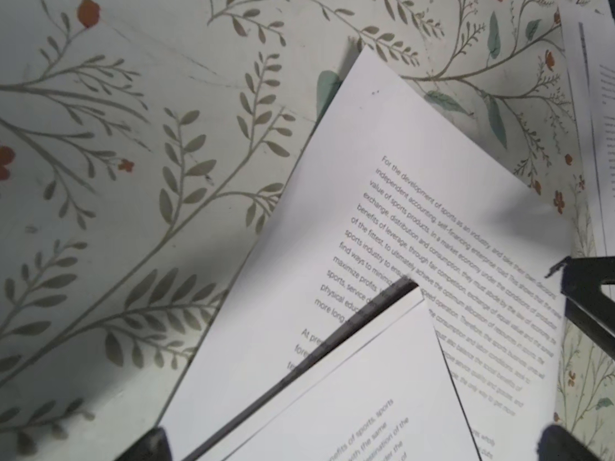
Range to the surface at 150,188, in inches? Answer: 5.1 in.
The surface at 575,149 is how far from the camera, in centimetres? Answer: 28.5 cm.
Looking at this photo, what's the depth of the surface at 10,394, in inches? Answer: 4.3 in.
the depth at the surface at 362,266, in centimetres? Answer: 16.9 cm.
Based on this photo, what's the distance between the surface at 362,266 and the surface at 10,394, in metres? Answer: 0.122 m.
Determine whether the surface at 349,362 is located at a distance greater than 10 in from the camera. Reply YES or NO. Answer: NO.
